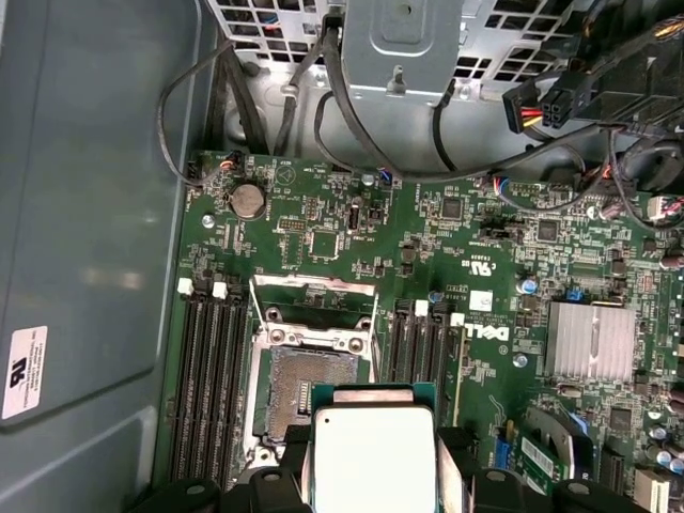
camera proximity the spot at pixel column 28, row 76 vs the cpu cover located at column 315, row 286 = spot at pixel column 28, row 76
lens-to-spot at pixel column 146, row 467 distance (cm) = 25.3
Euclidean the spot at pixel column 146, row 467–the cpu cover located at column 315, row 286 (cm) = 15.0
depth at the spot at pixel column 619, row 138 (cm) = 26.1
distant one of the spot at pixel column 83, row 135, the spot at pixel column 587, row 291 = spot at pixel column 587, row 291
the spot at pixel column 508, row 367 camera range (cm) = 24.9
